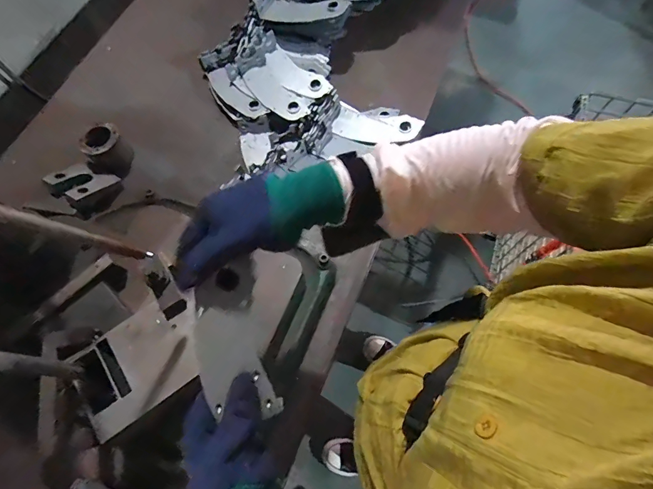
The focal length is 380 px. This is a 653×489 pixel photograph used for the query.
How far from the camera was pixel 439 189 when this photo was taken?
0.348m

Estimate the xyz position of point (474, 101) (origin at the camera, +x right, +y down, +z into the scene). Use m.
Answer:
(0.600, -0.580, 1.561)

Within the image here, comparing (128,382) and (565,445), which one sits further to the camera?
(128,382)

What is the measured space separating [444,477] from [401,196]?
216 mm

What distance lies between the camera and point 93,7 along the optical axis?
1.195 metres

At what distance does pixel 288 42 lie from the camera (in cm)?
80.6

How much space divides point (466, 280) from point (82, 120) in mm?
1256

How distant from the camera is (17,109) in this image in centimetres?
107.1

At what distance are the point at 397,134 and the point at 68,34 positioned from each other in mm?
1146

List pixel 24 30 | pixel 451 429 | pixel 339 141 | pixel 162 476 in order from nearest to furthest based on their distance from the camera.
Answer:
pixel 451 429 → pixel 162 476 → pixel 339 141 → pixel 24 30

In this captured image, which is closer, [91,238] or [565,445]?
[565,445]

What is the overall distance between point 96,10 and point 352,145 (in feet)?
3.486

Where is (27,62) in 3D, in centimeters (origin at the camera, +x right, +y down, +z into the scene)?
(-91.4, -55.6, 114.7)

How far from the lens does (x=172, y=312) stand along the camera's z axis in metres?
0.493

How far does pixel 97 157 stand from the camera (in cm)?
71.8

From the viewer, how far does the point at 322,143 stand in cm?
74.8

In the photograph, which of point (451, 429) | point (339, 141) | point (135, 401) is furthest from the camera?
point (339, 141)

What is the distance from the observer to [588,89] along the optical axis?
1.908m

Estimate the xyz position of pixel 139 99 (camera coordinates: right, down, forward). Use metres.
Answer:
(-0.375, -0.292, 0.760)

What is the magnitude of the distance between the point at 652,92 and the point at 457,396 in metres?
2.269

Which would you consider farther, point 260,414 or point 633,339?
point 260,414

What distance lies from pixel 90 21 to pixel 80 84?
684 millimetres

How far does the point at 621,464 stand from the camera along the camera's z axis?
16.4 cm
